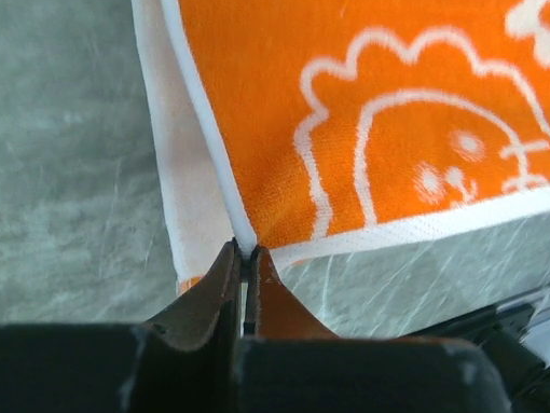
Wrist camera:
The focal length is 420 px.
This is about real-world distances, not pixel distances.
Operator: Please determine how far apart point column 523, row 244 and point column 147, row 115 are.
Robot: about 17.0 in
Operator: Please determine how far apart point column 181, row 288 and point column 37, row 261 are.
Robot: about 3.1 in
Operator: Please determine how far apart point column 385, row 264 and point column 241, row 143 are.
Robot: about 8.4 in
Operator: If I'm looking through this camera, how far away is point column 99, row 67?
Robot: about 6.7 in
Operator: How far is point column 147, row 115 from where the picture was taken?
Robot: about 7.4 in
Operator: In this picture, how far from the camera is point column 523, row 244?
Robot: about 18.1 in
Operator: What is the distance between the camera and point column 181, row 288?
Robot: about 9.6 in
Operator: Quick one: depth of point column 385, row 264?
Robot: about 13.3 in
